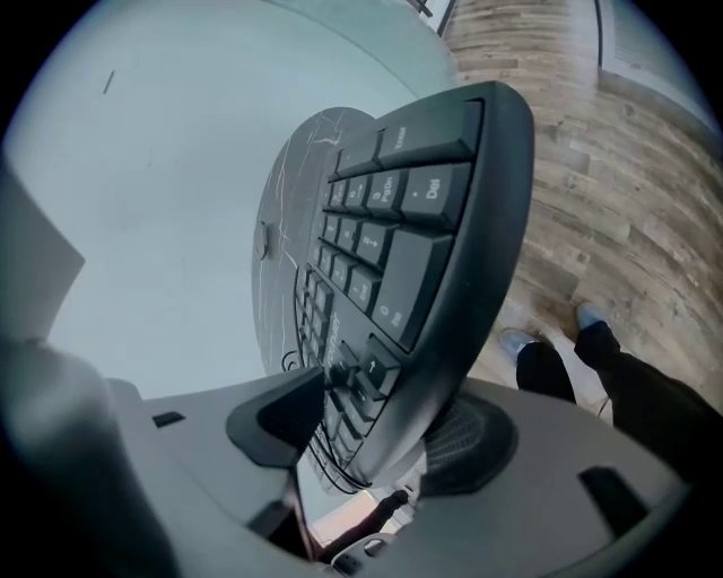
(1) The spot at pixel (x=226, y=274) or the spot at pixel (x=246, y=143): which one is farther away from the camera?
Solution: Measured from the camera, the farther of the spot at pixel (x=226, y=274) and the spot at pixel (x=246, y=143) is the spot at pixel (x=226, y=274).
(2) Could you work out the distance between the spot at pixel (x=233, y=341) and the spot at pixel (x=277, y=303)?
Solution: The actual distance between the spot at pixel (x=233, y=341) and the spot at pixel (x=277, y=303) is close to 72.3 centimetres.
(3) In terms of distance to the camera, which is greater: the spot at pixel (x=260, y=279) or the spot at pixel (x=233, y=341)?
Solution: Of the spot at pixel (x=260, y=279) and the spot at pixel (x=233, y=341), the more distant from the viewpoint is the spot at pixel (x=233, y=341).
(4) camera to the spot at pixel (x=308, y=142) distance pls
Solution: The spot at pixel (x=308, y=142) has a depth from the camera of 21.5 centimetres.
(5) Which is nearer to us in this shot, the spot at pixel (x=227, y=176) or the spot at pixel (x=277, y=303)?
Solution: Of the spot at pixel (x=227, y=176) and the spot at pixel (x=277, y=303), the shallower in depth is the spot at pixel (x=277, y=303).
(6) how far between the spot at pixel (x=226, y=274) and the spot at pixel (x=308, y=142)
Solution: distance from the spot at pixel (x=226, y=274) to the spot at pixel (x=308, y=142) is roughly 65.5 centimetres
